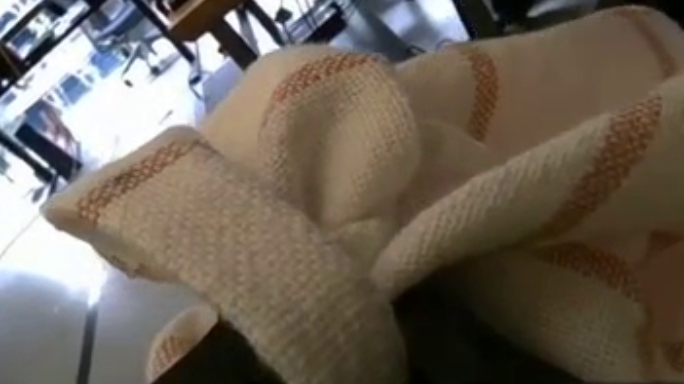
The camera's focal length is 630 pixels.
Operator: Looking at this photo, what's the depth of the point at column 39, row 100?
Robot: 346.9 cm
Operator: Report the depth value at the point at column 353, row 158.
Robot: 9.5 cm
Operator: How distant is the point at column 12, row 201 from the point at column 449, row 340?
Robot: 404.9 cm
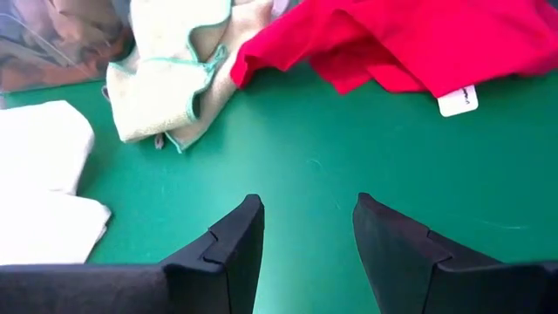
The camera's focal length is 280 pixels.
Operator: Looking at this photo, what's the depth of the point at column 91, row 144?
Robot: 29.5 cm
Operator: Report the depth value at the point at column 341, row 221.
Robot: 24.5 cm
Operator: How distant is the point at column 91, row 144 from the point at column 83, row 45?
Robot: 12.9 cm
